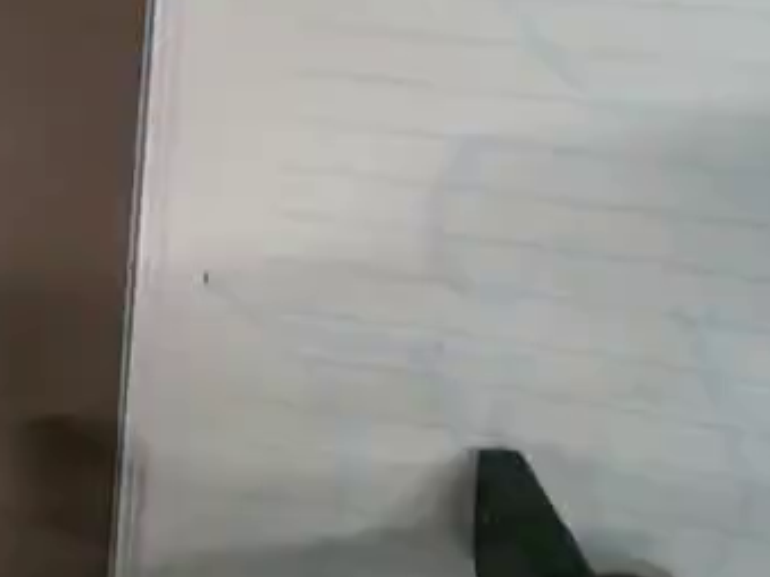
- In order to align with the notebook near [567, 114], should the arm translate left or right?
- Hmm, right.
